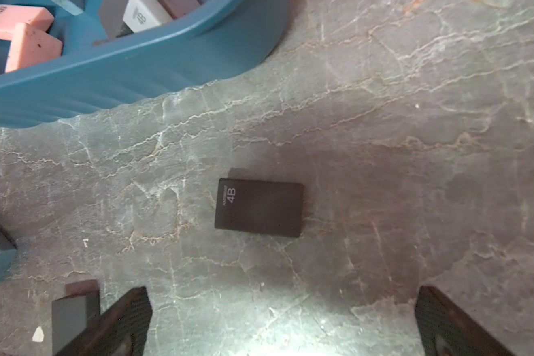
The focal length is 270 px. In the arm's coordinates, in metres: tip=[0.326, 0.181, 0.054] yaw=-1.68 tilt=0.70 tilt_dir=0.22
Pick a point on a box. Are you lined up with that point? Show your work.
Box: pixel (150, 55)
Spot straight below the gripper: (305, 276)
Offset right in the picture ≈ -0.052 m
Offset up in the picture ≈ 0.087 m
Picture right, in the arm's axes = (cos(yaw), sin(yaw)) = (cos(-1.68), sin(-1.68)) = (-0.109, -0.994)
Picture up, in the arm's axes = (-sin(yaw), cos(yaw)) = (0.994, -0.109)
Move = offset right × picture right + offset up × picture up = -0.052 × (-0.109, -0.994) + 0.087 × (0.994, -0.109) = (0.092, 0.042) m
Goal = tip + move = (0.326, 0.181) + (0.092, 0.042) = (0.418, 0.223) m
Length of the move = √(0.092² + 0.042²) = 0.101 m
Lined up (within 0.02 m)? 0.101 ≥ 0.02, so no
